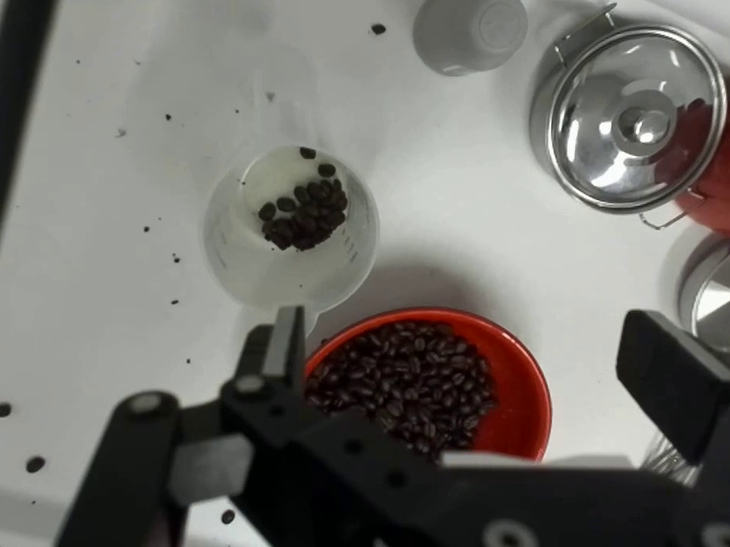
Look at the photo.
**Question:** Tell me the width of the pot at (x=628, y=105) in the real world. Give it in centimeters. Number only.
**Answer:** 10

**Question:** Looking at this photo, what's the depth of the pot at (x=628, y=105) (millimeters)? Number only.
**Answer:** 299

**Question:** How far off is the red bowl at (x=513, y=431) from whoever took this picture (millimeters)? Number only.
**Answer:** 383

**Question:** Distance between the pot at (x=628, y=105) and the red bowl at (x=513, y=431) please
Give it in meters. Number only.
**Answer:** 0.21

